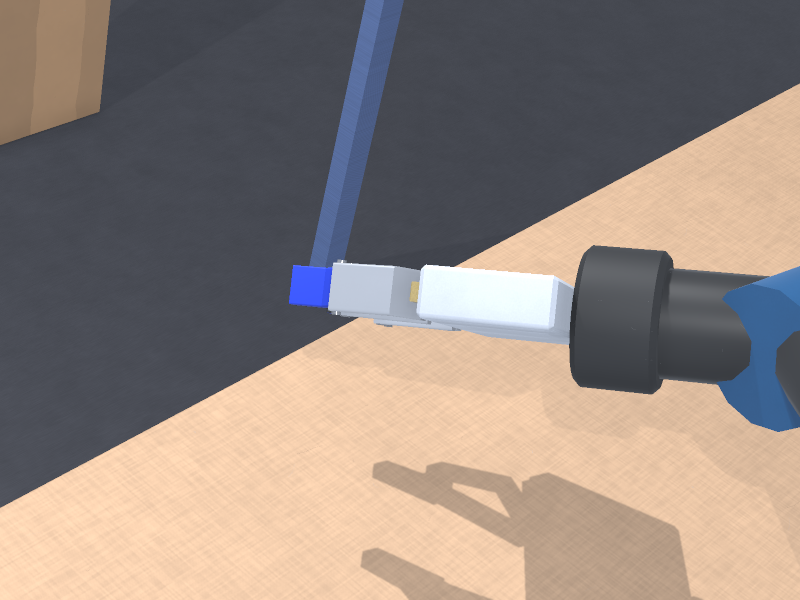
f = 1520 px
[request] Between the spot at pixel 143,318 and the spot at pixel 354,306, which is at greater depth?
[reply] spot at pixel 143,318
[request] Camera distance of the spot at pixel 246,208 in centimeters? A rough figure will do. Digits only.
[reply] 254
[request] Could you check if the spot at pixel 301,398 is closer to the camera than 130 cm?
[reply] Yes
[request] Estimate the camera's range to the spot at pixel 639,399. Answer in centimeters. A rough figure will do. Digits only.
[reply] 91
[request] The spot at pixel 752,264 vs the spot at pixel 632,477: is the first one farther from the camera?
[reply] Yes
